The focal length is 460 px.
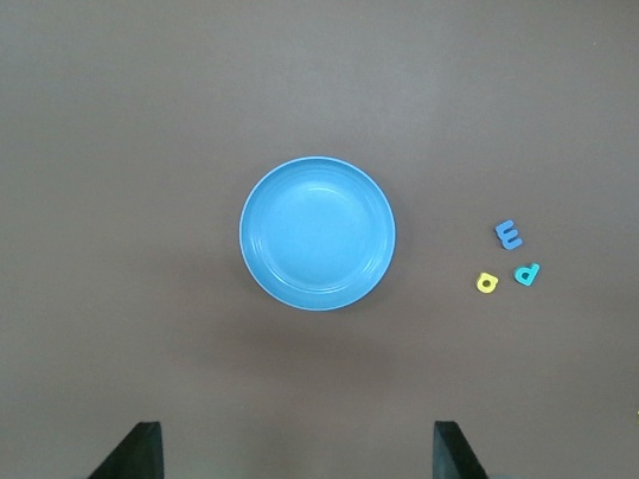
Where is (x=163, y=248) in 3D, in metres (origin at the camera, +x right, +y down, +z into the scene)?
(-0.210, 0.012, 0.619)

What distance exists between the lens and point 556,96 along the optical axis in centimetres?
56.8

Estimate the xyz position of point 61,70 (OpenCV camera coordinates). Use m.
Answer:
(-0.325, -0.212, 0.589)

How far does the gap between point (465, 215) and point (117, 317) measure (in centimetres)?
49.2

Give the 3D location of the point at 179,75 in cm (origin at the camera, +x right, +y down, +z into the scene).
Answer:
(-17.5, -20.5, 58.4)

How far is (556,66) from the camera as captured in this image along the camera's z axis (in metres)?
0.563

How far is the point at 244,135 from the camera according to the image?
1.942 feet

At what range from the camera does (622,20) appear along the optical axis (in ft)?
1.809

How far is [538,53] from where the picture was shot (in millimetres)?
562

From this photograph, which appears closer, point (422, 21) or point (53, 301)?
point (422, 21)

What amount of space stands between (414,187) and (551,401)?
362 millimetres

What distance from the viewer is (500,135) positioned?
0.579 meters

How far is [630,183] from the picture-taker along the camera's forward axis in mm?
581

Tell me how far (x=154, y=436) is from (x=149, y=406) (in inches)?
22.63

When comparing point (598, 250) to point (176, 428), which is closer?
point (598, 250)

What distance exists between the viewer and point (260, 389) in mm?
644

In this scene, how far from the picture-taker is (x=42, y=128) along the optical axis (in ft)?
1.974

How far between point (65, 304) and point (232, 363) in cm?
24.6

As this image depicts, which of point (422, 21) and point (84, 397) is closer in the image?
point (422, 21)

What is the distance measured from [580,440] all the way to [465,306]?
26.8 cm

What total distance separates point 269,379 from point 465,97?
456mm
